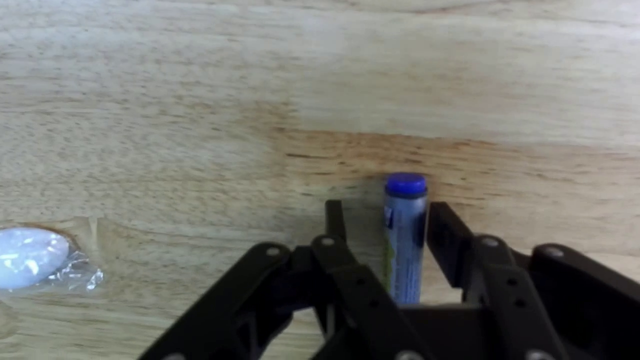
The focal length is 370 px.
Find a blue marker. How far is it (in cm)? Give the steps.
Position in the image: (405, 189)
Endpoints: (386, 237), (423, 239)
Size in the image = sqrt((423 - 386)^2 + (239 - 237)^2) = 37 px
Actual size: about 1.7 cm
Depth = focal length * actual size / size in the image = 370 * 1.7 / 37 = 17.0 cm
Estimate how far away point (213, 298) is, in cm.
9.6
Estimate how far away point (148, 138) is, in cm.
17.2
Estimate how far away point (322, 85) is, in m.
0.16
